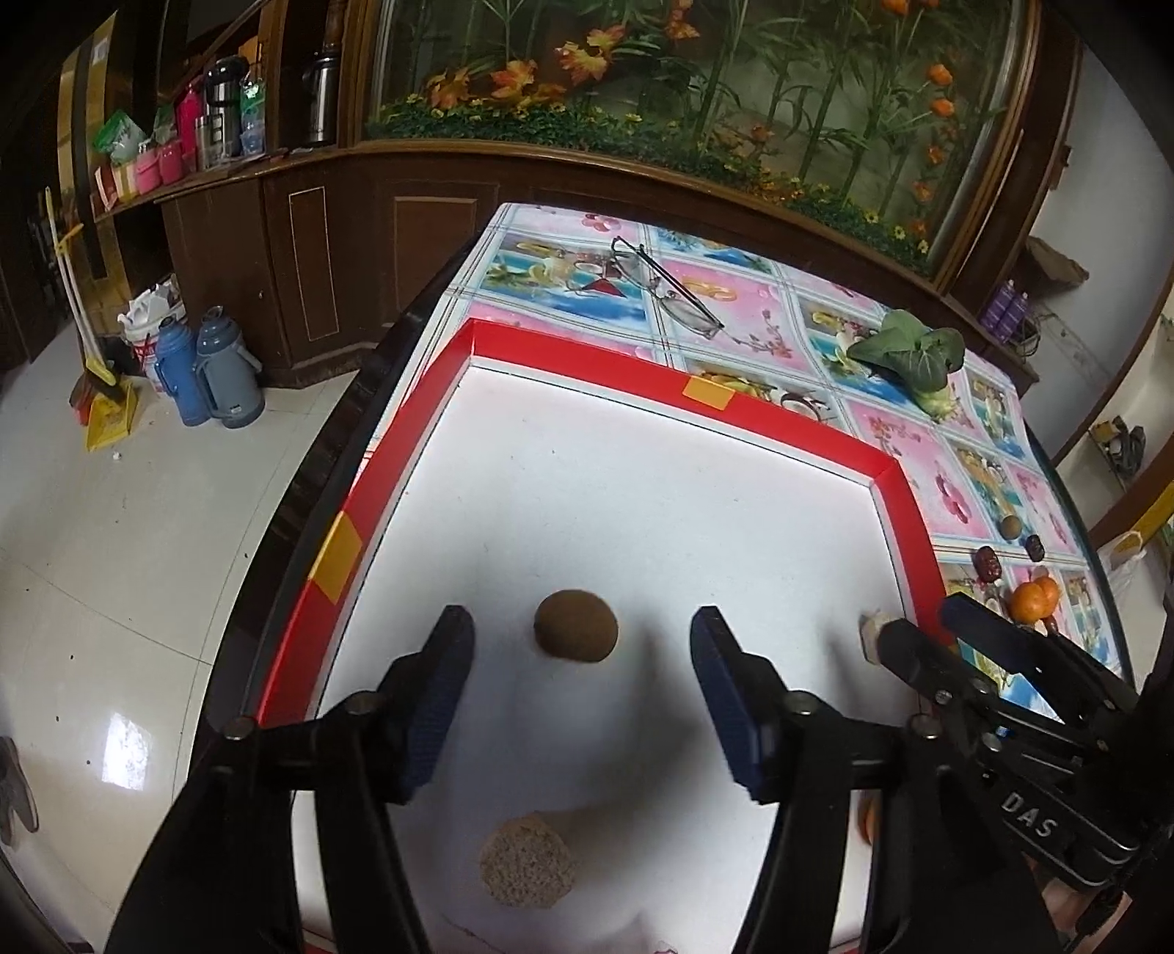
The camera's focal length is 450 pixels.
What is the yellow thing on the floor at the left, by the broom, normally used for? Collecting swept-up dirt
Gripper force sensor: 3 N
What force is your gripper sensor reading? 3 N
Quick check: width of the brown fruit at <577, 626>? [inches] About 1.1in
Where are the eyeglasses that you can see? The eyeglasses are on the patterned tablecloth, behind the red-rimmed tray.
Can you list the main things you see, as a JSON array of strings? ["red-rimmed white tray", "round brown object", "round speckled tan object", "eyeglasses", "green leafy vegetable", "orange fruit", "patterned tablecloth", "thermos flasks", "broom", "yellow dustpan", "black gripper"]
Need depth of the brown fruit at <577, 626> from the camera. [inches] About 5.5in
